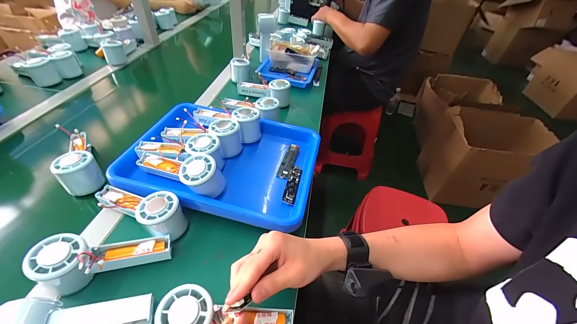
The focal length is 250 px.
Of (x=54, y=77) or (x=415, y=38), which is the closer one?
(x=54, y=77)

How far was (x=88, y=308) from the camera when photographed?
287 mm

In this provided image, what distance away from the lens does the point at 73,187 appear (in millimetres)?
422

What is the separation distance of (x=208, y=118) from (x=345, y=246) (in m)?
0.384

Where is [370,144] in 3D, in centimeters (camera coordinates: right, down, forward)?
(46.2, -9.9, 140.4)

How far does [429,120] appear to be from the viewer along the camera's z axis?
67.96 inches

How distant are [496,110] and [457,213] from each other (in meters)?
0.603

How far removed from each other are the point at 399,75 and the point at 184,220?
1101 mm

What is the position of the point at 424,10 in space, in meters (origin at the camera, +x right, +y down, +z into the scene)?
(0.514, -0.573, 0.952)

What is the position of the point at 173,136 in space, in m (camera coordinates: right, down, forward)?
(-0.225, -0.049, 0.490)

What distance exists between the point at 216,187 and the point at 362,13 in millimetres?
935

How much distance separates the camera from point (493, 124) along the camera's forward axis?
52.89 inches

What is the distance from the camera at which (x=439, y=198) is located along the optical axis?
4.586ft

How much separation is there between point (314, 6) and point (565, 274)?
1.477 m

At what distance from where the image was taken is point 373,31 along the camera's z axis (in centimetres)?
93.2

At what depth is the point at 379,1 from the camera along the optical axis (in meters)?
0.874

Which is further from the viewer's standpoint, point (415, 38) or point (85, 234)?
point (415, 38)

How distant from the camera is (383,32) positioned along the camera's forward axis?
918mm

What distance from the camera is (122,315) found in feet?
0.943

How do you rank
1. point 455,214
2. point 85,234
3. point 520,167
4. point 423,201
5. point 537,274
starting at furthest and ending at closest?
point 455,214, point 520,167, point 423,201, point 85,234, point 537,274

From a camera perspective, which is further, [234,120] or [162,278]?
[234,120]

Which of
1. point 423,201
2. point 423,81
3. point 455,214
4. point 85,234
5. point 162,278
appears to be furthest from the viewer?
point 423,81

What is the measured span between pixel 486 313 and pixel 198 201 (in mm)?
410
